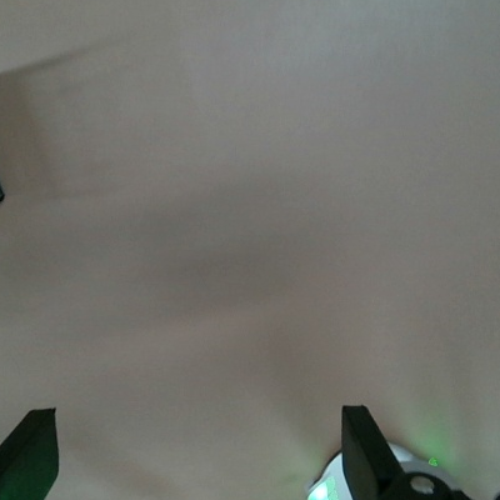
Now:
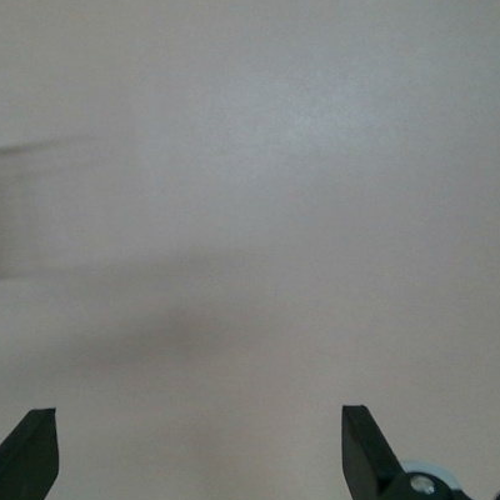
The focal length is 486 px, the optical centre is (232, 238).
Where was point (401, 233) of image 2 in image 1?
[477, 105]
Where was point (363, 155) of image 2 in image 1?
[429, 19]
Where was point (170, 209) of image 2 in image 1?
[220, 106]
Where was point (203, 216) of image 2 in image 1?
[255, 110]
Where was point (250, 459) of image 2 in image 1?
[324, 355]
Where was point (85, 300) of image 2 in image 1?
[144, 210]
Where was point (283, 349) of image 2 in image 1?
[350, 243]
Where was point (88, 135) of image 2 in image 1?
[125, 35]
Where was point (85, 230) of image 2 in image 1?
[135, 138]
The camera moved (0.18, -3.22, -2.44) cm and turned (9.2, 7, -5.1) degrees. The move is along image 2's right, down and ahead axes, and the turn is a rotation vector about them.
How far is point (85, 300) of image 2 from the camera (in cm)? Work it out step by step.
Same point in image 1: (144, 210)
Lens distortion: small
With the camera's turn undone = (144, 210) rotated by (-9.2, -7, 5.1) degrees = (80, 278)
Disparity in y = 278 − 300 = -22 px
Pixels from centre = 278 − 238 = 40 px
Depth = (focal length × move down − pixels from centre × move ahead) / disparity = (486 × (-3.22) − 40 × (-2.44)) / (-22) = (-1564.92 − (-97.6)) / (-22) = -1467.32 / (-22) = 66.7 cm
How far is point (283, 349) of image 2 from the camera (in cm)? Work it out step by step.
Same point in image 1: (350, 243)
Lens distortion: small
With the camera's turn undone = (350, 243) rotated by (-9.2, -7, 5.1) degrees = (286, 329)
Disparity in y = 329 − 349 = -20 px
Pixels from centre = 329 − 238 = 91 px
Depth = (focal length × move down − pixels from centre × move ahead) / disparity = (486 × (-3.22) − 91 × (-2.44)) / (-20) = (-1564.92 − (-222.04)) / (-20) = -1342.88 / (-20) = 67.1 cm
